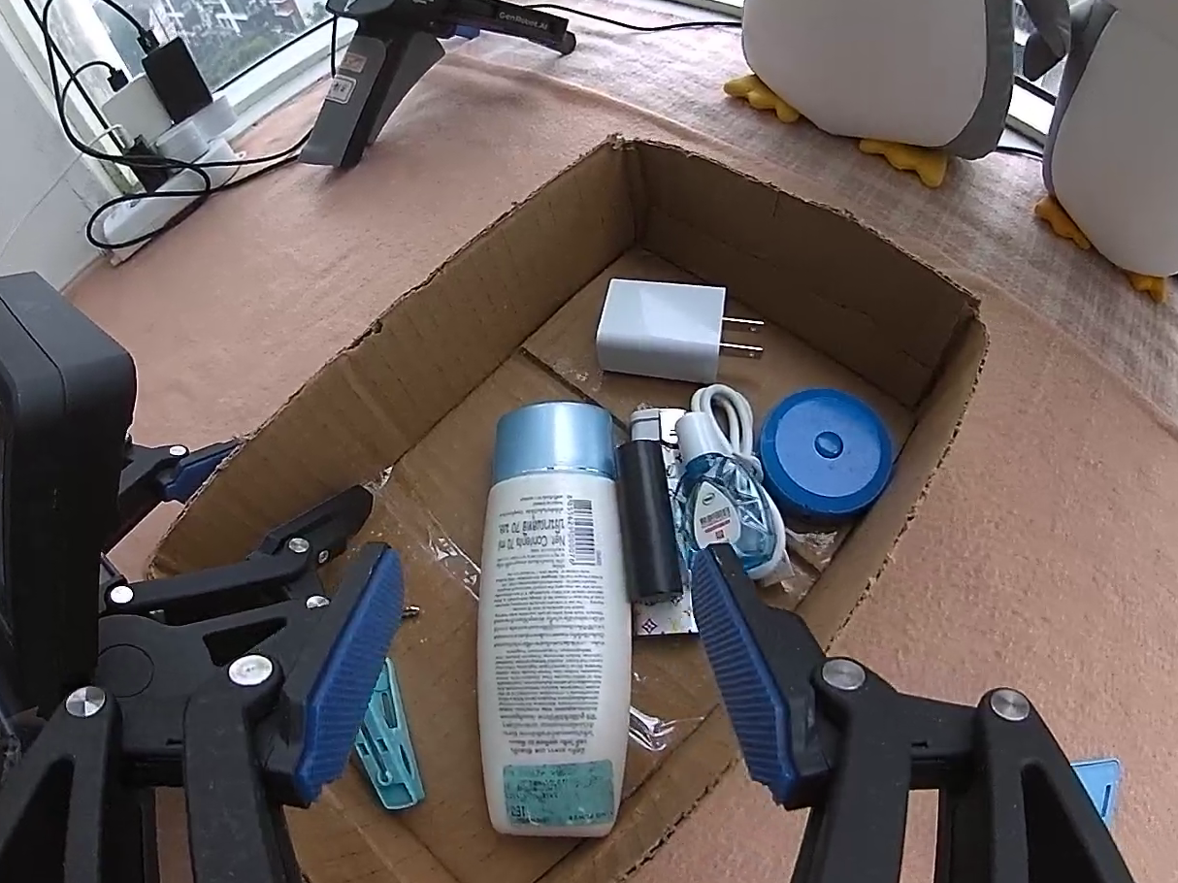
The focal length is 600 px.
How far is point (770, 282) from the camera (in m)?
0.226
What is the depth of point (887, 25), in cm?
23.6
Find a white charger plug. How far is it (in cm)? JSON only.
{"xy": [658, 327], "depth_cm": 21.6}
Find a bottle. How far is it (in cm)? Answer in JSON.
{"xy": [555, 621], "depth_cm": 16.3}
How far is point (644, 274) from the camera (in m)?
0.262
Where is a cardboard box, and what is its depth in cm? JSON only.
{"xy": [496, 332], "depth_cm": 23.9}
